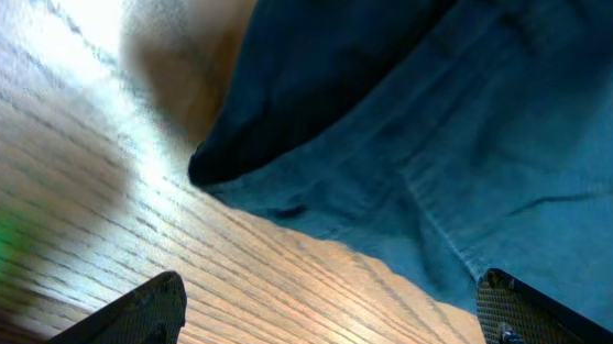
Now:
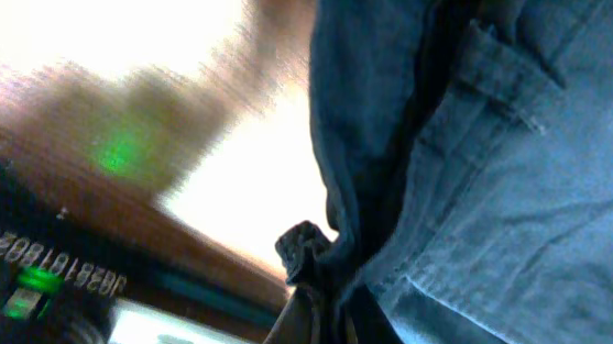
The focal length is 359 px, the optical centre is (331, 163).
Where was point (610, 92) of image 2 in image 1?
[486, 205]
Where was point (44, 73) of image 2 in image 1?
out of view
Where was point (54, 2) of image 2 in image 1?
out of view
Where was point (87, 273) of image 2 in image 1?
out of view
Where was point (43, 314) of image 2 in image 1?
moved
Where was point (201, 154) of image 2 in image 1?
[66, 272]
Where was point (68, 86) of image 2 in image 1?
out of view
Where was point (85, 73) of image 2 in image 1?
out of view
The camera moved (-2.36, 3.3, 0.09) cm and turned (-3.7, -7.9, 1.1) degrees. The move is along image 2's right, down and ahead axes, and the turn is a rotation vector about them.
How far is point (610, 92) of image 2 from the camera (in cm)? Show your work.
In image 1: (486, 205)
Lens distortion: small
Corrected for the turn = (486, 205) rotated by (3.7, 7.9, -1.1) degrees = (548, 180)
Disparity in y = 180 - 92 = 88 px
Pixels from centre = 180 - 163 = 17 px
Depth = (focal length * move down - pixels from centre * move ahead) / disparity = (359 * 3.3 - 17 * 0.09) / 88 = (1184.7 - 1.53) / 88 = 1183.17 / 88 = 13.4 cm
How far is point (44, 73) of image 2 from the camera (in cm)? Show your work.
In image 1: out of view, so can't triangulate
Depth by eye ≈ 10.6 cm
